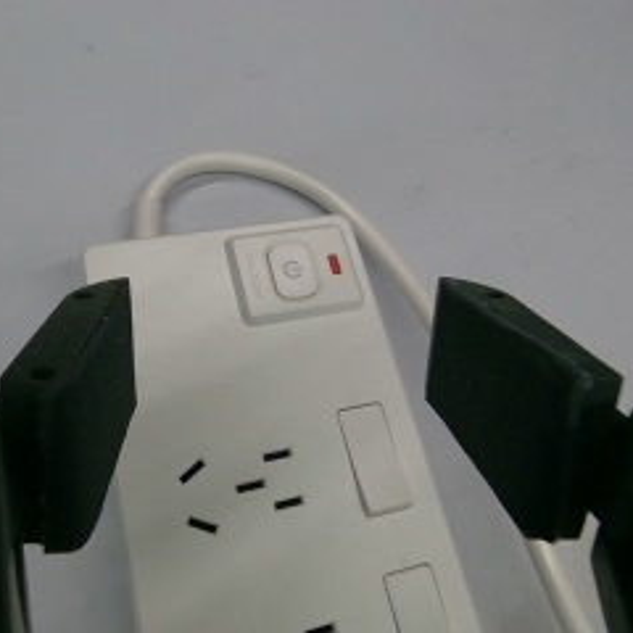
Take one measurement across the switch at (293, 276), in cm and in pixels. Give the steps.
Physical size ≈ 1.7 cm
Opposite edges: (287, 244), (298, 299)
Size in the image = √((298 - 287)² + (299 - 244)²) = 56 px
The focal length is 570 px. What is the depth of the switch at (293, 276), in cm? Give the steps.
Depth = focal length · physical size / size in the image = 570 · 1.7 / 56 = 17.3 cm
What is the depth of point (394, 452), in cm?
15.7
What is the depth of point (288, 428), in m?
0.156
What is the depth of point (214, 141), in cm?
21.5
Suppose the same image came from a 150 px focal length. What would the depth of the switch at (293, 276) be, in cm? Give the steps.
Depth = focal length · physical size / size in the image = 150 · 1.7 / 56 = 4.6 cm
